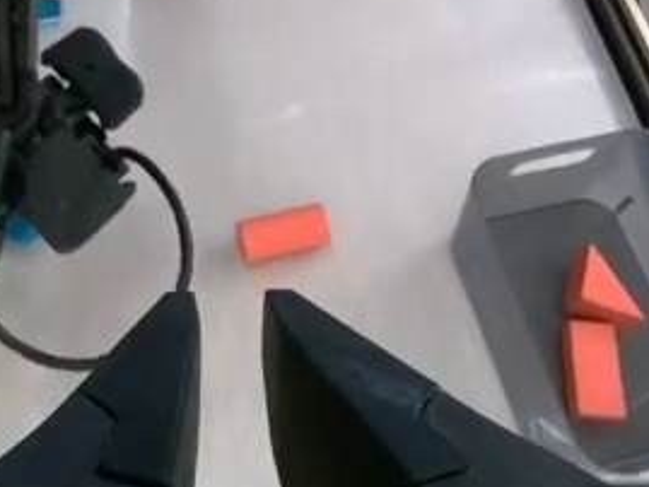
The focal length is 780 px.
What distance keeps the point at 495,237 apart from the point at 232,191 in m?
0.190

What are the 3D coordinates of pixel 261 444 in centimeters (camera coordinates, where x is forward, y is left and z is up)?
(51.3, 4.2, -12.9)

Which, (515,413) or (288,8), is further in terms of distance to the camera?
(288,8)

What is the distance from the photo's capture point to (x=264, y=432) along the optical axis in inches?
20.31

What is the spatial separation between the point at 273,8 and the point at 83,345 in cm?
32.3

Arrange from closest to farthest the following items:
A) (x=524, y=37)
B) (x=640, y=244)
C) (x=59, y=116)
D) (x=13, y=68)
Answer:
(x=13, y=68)
(x=59, y=116)
(x=640, y=244)
(x=524, y=37)

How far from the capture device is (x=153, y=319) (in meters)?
0.095

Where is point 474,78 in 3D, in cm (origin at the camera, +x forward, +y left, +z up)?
(64.9, -11.5, 13.1)

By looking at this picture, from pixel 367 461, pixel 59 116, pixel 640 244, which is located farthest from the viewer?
pixel 640 244

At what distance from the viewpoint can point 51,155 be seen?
0.404 meters

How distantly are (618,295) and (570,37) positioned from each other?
238 millimetres

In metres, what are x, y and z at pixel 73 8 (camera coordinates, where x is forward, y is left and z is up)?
(0.620, 0.208, 0.196)

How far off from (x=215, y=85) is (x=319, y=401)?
1.828 feet

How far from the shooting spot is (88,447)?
0.064 m

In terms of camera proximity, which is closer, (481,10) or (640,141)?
(640,141)

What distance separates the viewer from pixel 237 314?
54.4 cm

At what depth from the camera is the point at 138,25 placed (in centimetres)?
63.1

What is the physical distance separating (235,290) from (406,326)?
11.9 centimetres

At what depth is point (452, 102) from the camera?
2.089 ft

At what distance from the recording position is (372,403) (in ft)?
0.250

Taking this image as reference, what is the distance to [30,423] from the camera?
49.4cm

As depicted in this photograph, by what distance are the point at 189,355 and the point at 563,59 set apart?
635 mm
